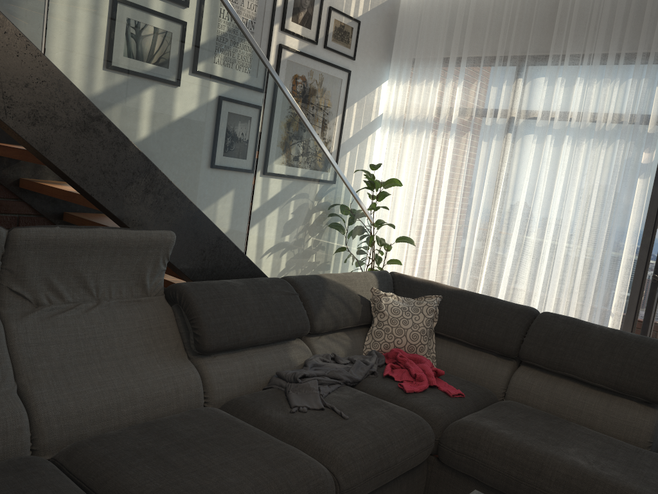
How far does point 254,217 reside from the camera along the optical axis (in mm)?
2878

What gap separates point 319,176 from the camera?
319 centimetres

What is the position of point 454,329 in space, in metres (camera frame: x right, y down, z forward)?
(0.67, 0.44, 3.04)

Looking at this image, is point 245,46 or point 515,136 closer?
point 245,46

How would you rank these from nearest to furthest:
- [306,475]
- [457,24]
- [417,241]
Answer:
[306,475] → [457,24] → [417,241]

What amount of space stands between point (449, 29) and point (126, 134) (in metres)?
3.58

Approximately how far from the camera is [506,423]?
230cm

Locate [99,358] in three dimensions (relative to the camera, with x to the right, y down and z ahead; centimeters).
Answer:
(-81, 39, 200)

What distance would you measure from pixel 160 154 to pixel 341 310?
1.17 meters

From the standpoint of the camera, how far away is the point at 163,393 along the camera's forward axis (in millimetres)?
2060

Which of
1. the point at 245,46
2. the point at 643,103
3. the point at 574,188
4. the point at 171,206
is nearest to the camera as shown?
the point at 171,206

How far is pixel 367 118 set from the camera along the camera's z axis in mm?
5285

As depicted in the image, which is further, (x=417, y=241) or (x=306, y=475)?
(x=417, y=241)

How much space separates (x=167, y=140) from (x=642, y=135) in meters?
3.30

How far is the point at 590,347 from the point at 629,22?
259 cm

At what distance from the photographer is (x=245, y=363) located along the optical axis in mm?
2387

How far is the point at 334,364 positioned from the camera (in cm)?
269

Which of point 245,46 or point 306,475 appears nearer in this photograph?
point 306,475

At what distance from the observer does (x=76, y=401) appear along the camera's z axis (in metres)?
1.83

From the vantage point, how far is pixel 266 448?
1808mm

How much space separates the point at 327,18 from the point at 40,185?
274 centimetres

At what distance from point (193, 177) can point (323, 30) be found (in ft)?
8.51

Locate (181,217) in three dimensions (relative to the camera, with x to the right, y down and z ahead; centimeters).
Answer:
(-64, -13, 249)
